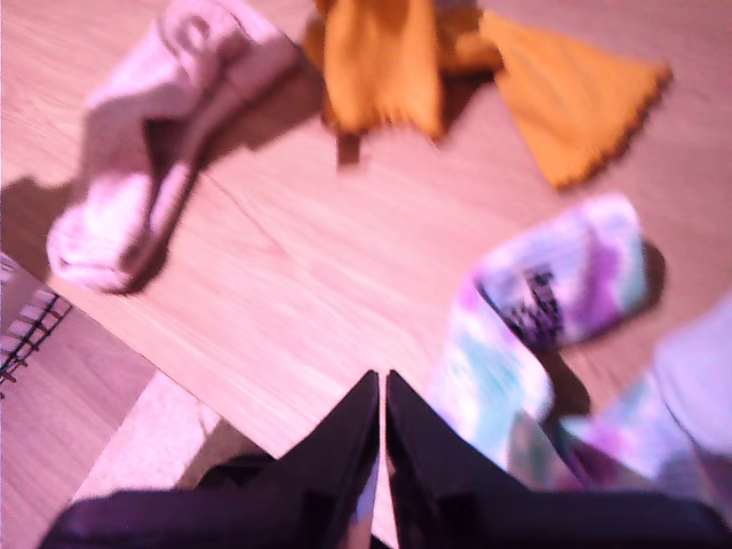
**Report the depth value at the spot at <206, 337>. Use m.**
The spot at <206, 337> appears at a camera distance of 0.310 meters.

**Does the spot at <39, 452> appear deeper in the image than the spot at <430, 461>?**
Yep

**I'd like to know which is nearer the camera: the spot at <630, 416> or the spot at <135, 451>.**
Comparing the spot at <630, 416> with the spot at <135, 451>, the nearer to the camera is the spot at <630, 416>.

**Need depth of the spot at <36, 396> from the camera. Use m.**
Measured from the camera, the spot at <36, 396> is 1.240 meters away.

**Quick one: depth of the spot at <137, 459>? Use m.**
The depth at the spot at <137, 459> is 1.107 meters.

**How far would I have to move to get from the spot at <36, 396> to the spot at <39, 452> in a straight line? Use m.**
The distance of the spot at <36, 396> from the spot at <39, 452> is about 0.135 meters.

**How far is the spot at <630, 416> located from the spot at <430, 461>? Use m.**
Going straight from the spot at <630, 416> to the spot at <430, 461> covers 0.163 meters.

